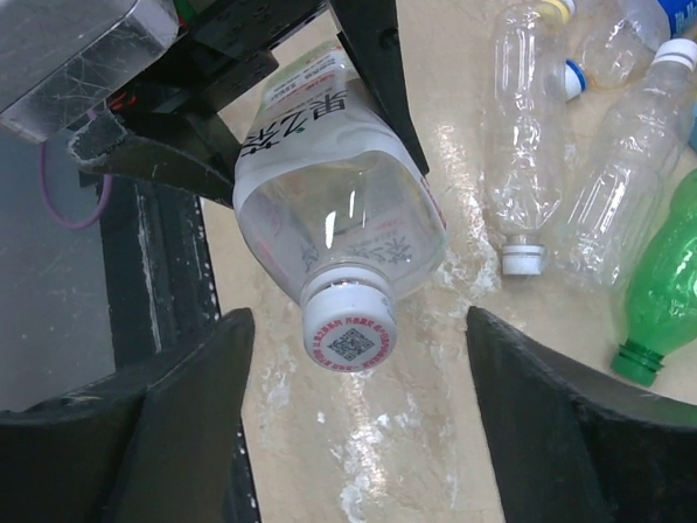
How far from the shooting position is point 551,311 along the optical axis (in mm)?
364

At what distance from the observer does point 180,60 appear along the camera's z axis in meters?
0.17

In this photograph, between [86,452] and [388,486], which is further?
[388,486]

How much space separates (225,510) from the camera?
38.7cm

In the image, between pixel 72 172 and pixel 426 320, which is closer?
pixel 426 320

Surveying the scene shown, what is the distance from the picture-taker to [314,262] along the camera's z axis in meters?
0.17

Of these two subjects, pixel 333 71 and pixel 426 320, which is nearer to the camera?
pixel 333 71

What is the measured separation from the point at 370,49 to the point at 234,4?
0.164 feet

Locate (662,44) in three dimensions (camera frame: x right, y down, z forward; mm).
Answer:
(253, -174, 357)

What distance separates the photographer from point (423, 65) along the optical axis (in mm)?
442

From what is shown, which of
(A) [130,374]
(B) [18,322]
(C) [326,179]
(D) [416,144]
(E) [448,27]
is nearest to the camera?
(A) [130,374]

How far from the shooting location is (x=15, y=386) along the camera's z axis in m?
0.46

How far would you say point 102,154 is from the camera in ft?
0.46

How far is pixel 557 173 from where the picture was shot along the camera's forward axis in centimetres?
34.7

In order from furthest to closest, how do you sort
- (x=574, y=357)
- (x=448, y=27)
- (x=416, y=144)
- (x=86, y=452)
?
1. (x=448, y=27)
2. (x=574, y=357)
3. (x=416, y=144)
4. (x=86, y=452)

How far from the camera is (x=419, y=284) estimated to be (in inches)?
7.25

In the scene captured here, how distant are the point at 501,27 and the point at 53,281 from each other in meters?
0.49

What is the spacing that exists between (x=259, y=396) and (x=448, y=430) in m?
0.17

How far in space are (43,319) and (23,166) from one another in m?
0.18

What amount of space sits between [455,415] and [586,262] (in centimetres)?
15.5

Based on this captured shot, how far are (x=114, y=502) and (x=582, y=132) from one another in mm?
427

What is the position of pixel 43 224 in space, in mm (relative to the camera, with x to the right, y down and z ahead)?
(-327, -40, 500)

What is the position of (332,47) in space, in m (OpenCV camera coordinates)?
(-0.009, -0.124, 0.265)
